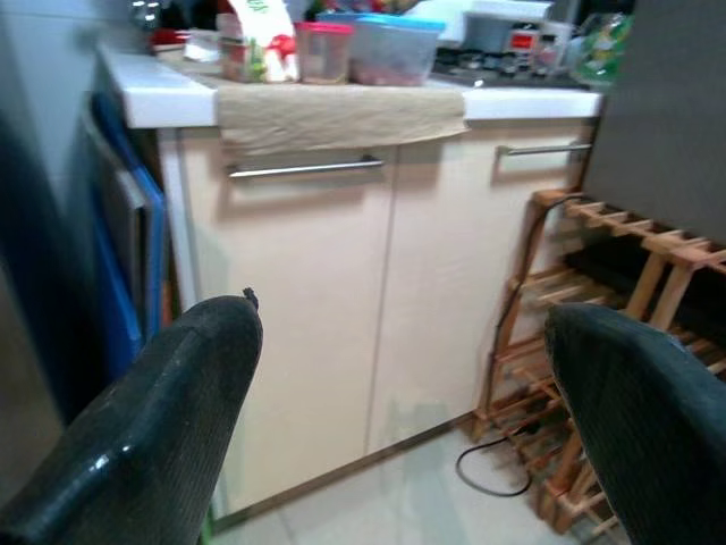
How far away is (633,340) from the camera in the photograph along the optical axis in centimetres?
7.5

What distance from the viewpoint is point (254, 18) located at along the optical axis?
50.7cm

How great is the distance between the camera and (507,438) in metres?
1.127

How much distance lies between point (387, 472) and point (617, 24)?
985 mm

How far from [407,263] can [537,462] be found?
0.556 metres

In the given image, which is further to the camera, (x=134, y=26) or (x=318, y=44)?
(x=134, y=26)

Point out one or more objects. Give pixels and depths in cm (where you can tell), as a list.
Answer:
- cable (490,491)
- beige cloth (342,112): 55.5 cm
- pink-lidded tub (324,51): 55.9 cm
- blue-lidded container (396,49): 59.9 cm

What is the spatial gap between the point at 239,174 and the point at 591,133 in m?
0.654

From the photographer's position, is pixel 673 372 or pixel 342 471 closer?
pixel 673 372

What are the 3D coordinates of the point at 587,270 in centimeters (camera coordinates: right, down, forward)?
(45.2, -0.4, 94.7)

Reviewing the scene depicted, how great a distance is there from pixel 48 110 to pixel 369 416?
32.48 inches

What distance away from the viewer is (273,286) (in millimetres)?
635

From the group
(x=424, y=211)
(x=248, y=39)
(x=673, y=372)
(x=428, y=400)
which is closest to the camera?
(x=673, y=372)

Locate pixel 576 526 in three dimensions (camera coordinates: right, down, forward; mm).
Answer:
(436, 525, 957)

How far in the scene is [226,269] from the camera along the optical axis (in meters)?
0.583

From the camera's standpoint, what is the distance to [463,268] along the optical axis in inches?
32.82

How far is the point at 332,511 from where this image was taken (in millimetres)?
921

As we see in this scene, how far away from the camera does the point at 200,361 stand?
0.072 meters
